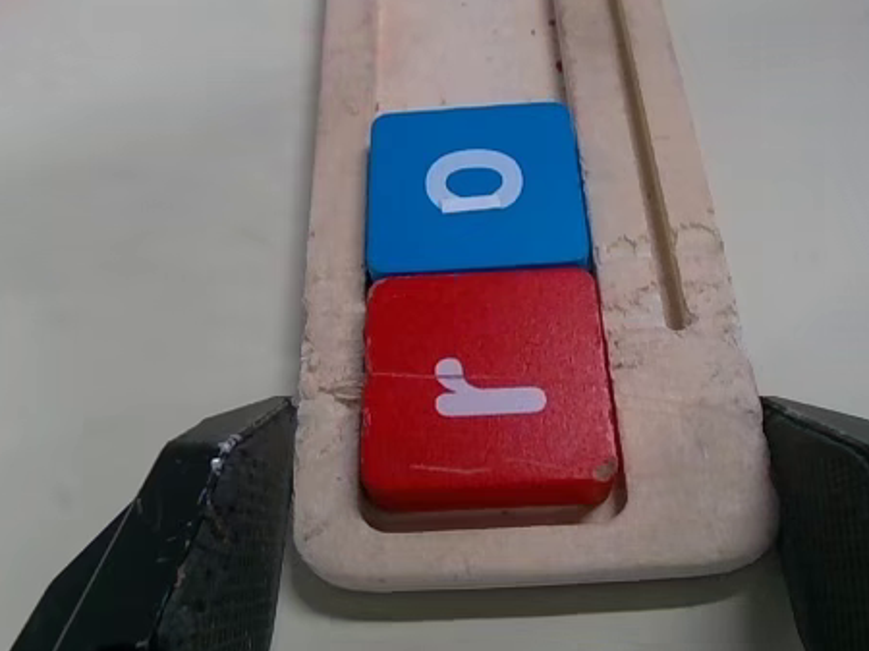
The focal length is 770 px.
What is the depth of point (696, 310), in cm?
10.1
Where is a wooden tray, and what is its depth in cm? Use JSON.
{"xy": [464, 2], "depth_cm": 13.7}
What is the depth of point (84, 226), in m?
0.12
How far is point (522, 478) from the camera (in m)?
0.09
